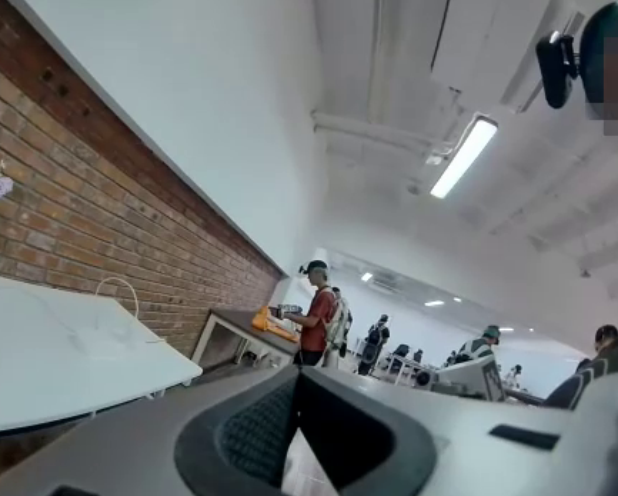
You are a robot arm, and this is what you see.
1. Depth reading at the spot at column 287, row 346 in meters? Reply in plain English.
Seen from the camera, the spot at column 287, row 346 lies at a depth of 1.69 meters.
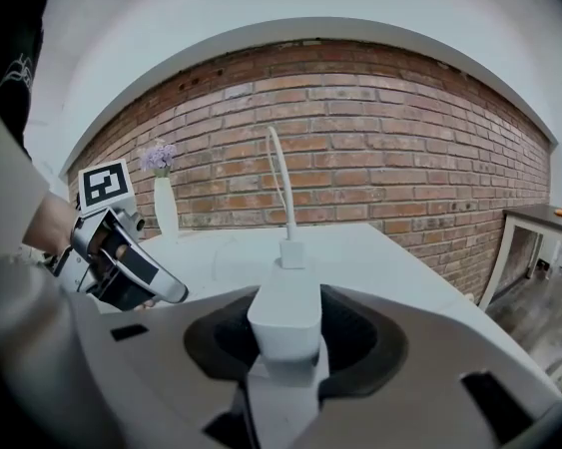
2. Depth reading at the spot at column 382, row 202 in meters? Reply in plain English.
Seen from the camera, the spot at column 382, row 202 lies at a depth of 0.45 meters.
